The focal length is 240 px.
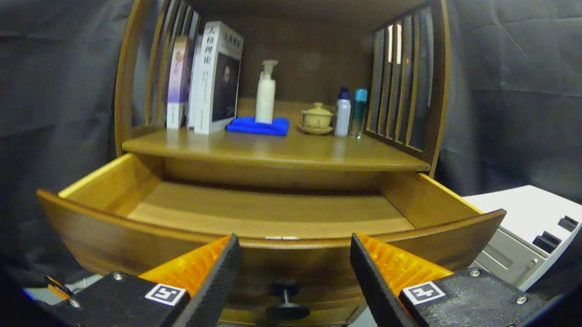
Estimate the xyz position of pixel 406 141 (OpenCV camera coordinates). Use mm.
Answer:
(246, -48, 461)

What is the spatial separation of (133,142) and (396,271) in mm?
410

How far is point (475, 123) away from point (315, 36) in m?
0.885

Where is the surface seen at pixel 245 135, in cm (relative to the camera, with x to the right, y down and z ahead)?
(-9.8, -6.8, 49.4)

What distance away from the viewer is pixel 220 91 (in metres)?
0.482

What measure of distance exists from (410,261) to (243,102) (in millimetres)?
638

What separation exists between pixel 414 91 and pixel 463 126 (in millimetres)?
790

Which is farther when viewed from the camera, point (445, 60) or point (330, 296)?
point (445, 60)

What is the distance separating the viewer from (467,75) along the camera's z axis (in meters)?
0.855

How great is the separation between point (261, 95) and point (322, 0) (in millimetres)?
305

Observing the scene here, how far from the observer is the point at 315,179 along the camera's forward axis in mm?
504

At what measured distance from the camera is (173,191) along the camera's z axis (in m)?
0.434

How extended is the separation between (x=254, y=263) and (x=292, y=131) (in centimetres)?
47.9

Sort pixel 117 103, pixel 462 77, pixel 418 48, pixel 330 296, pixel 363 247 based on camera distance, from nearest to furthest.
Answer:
1. pixel 363 247
2. pixel 330 296
3. pixel 117 103
4. pixel 418 48
5. pixel 462 77

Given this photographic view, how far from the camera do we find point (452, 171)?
1010mm

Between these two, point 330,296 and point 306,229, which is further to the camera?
point 306,229

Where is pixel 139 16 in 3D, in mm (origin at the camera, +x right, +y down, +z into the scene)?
(-255, -266, 250)

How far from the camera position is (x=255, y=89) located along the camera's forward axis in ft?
2.098

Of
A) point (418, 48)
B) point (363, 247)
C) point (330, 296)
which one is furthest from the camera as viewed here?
point (418, 48)

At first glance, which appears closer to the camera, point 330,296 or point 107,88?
point 330,296

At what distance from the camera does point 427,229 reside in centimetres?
18.1

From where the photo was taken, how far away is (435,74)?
0.337 m

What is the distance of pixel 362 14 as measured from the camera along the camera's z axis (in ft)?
1.500
